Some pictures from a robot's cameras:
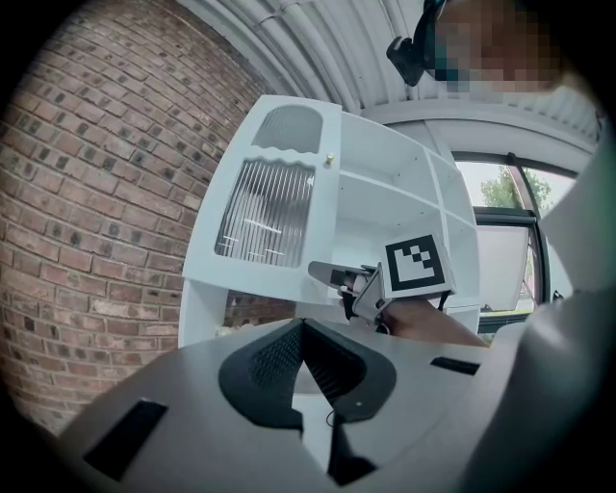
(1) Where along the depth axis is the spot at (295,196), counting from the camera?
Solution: 32 centimeters.
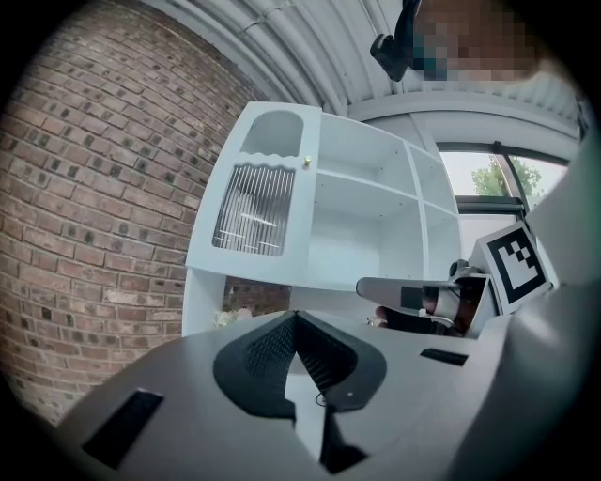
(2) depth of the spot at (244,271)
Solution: 31 centimeters.
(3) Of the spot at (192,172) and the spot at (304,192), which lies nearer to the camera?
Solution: The spot at (304,192).
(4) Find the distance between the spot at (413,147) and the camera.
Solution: 48 centimeters.
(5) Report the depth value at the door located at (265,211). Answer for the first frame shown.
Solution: 31 centimeters.
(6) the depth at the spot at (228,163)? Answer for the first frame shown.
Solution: 30 centimeters.
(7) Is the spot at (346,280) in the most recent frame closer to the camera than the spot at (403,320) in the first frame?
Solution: No.
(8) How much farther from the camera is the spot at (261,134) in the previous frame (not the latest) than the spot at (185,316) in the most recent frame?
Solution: 6 centimeters.
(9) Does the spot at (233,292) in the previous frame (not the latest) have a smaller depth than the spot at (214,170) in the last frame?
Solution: No.
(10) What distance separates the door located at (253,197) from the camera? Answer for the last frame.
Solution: 36 centimeters.
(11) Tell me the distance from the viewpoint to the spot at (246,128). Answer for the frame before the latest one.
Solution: 33 centimeters.
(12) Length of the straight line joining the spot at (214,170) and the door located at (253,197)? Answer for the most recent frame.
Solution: 15 centimeters.
